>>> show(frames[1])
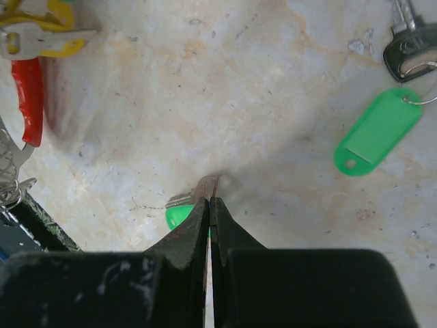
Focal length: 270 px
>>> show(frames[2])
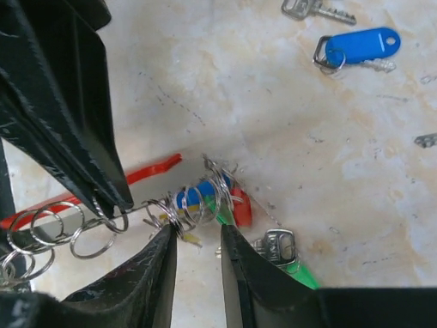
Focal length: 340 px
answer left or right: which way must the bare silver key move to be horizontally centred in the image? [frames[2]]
Left.
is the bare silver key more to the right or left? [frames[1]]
Left.
